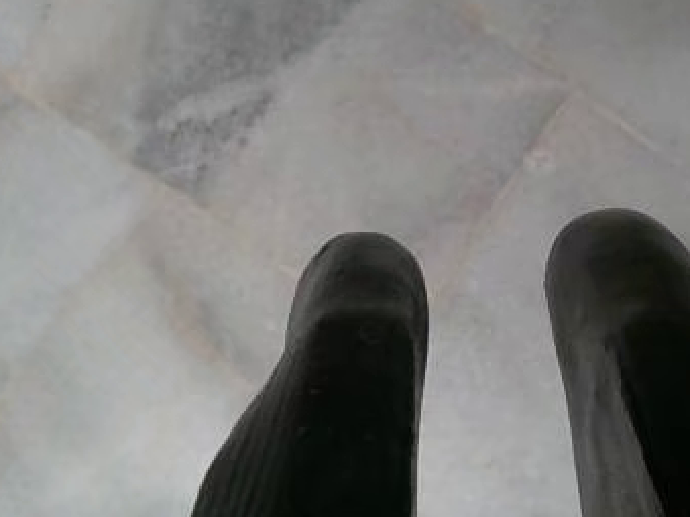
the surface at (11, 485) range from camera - 80.8 centimeters
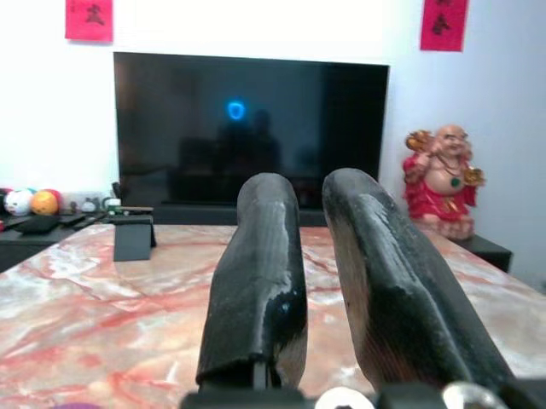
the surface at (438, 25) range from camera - 141.9 centimeters
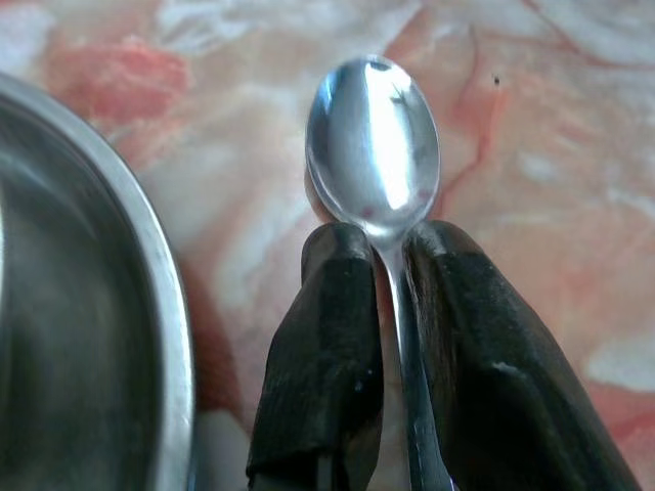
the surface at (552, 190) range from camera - 12.8 centimeters
